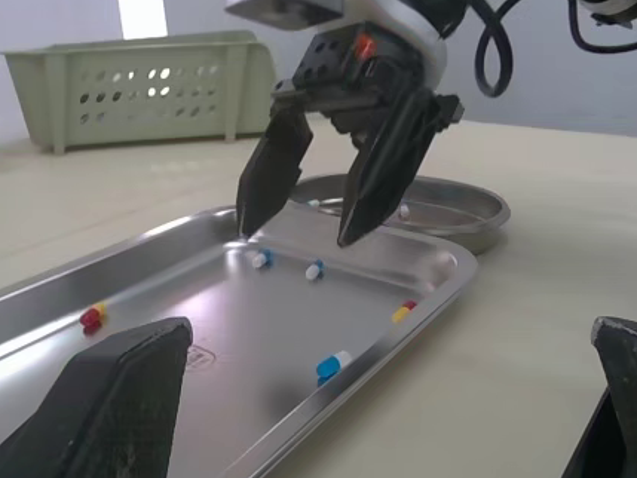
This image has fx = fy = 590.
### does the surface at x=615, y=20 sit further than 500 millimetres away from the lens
nope

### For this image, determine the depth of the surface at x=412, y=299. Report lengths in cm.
I'd estimate 32 centimetres.

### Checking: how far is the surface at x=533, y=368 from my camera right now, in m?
The surface at x=533, y=368 sits about 0.26 metres away.

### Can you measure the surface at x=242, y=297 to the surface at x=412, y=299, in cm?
10 centimetres or so.

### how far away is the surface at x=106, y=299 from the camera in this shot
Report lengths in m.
The depth is 0.35 metres.

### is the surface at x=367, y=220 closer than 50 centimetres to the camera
yep

